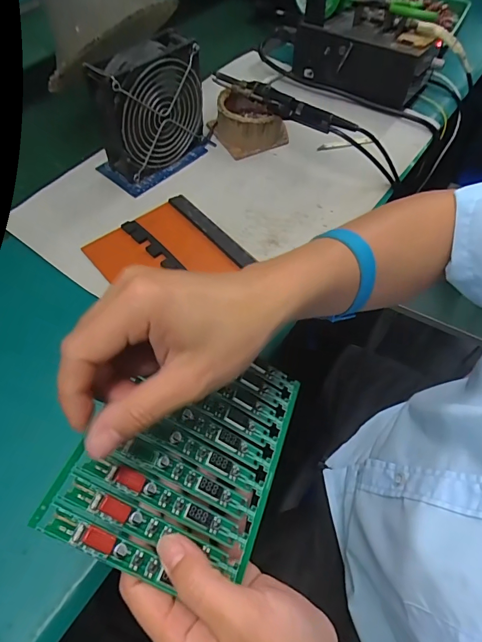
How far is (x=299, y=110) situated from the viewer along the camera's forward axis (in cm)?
47.2

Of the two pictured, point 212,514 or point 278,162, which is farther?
point 278,162

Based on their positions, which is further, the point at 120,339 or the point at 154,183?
the point at 154,183

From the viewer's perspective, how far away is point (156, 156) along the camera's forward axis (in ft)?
1.556

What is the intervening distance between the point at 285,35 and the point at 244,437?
59.3cm

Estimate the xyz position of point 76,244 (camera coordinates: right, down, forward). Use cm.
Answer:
(-17.2, -8.0, 42.7)

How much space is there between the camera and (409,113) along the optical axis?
0.563 metres

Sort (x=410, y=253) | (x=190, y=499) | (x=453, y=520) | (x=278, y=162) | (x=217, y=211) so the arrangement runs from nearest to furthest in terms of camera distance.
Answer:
(x=190, y=499) < (x=453, y=520) < (x=410, y=253) < (x=217, y=211) < (x=278, y=162)

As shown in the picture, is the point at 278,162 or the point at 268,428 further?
the point at 278,162

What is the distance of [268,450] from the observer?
0.287 metres

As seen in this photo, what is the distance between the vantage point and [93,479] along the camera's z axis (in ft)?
0.746

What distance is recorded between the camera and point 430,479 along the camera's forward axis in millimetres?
316

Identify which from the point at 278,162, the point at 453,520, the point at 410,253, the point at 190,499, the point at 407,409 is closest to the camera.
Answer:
the point at 190,499

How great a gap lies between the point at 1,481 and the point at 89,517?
137 millimetres

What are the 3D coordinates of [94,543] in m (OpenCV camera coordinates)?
(-0.076, 0.116, 0.211)

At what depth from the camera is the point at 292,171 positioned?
0.507 m

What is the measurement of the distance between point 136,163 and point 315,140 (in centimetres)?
22.9

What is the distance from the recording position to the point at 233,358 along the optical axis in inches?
8.73

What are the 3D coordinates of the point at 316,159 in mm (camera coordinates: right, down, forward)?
(96, -206, 519)

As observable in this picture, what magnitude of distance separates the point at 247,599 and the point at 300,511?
1.180 feet

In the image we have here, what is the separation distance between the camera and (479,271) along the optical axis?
323mm

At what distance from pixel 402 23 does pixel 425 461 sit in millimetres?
553

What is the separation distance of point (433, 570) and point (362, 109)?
559mm
